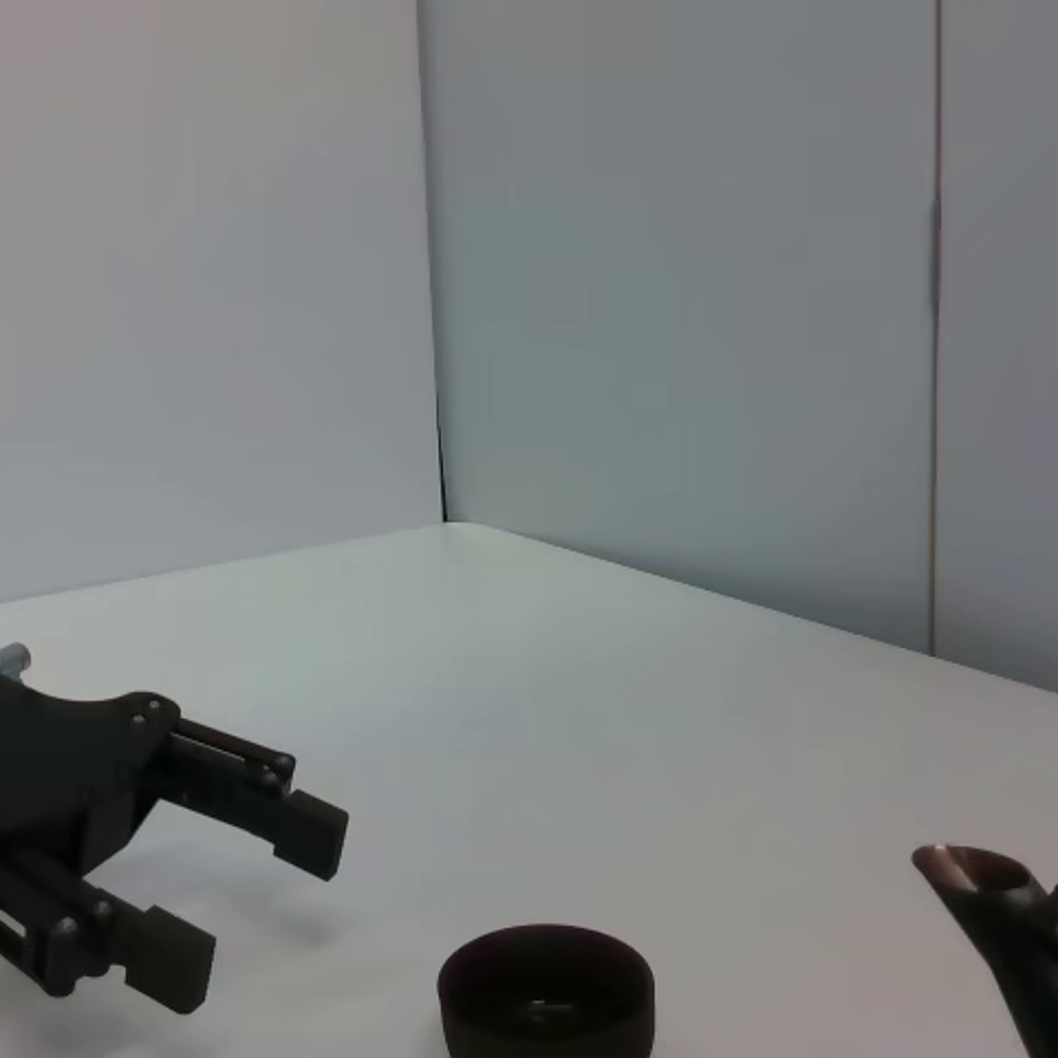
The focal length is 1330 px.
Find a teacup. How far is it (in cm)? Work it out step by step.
Location: (543, 1006)
Edges: (437, 990), (653, 990)
Size in pixels = 653 - 437 = 216 px
Real size ≈ 5.4 cm
Depth = focal length × real size / size in pixels = 1330 × 5.4 / 216 = 33.3 cm
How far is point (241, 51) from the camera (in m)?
0.833
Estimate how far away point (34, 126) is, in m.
0.782
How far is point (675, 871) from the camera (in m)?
0.433
